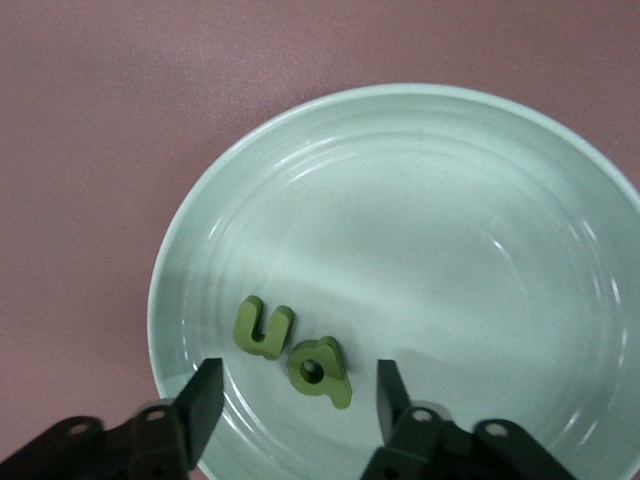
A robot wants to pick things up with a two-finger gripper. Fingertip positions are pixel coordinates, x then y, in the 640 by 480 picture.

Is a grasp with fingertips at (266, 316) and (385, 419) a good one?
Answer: No

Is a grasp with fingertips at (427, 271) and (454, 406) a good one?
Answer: No

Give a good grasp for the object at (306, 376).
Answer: [[271, 387], [368, 362]]

